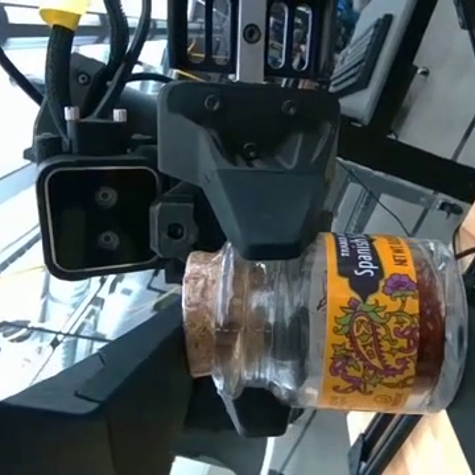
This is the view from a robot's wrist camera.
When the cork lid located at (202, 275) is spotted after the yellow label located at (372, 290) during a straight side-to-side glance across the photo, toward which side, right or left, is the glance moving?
Left.
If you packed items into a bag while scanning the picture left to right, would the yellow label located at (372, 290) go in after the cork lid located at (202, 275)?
Yes.
